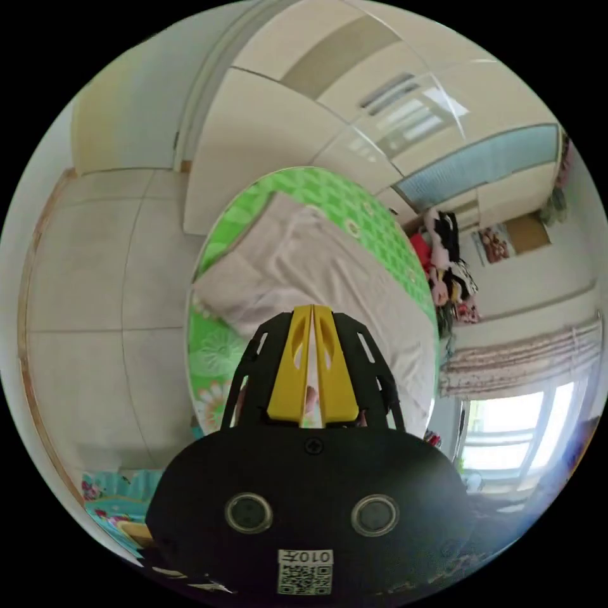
Taking pixel (x=242, y=240) as the reference, pixel (x=453, y=227) is farther away by 26.5 inches.
The distance from the camera to pixel (x=161, y=263) is 32.3 inches.
From pixel (x=397, y=194) to pixel (x=441, y=234) it is 17.2 inches.
Relative to the camera, pixel (x=441, y=234) sits at a depth of 38.3 inches.
Pixel (x=159, y=363) is at a depth of 28.9 inches.
Measured point to point, pixel (x=161, y=263) and pixel (x=443, y=375) are 111.4 inches apart.
The distance from the camera to pixel (x=443, y=375) comes out to 65.9 inches.
The distance between the lens and pixel (x=397, y=194) is 34.8 inches.
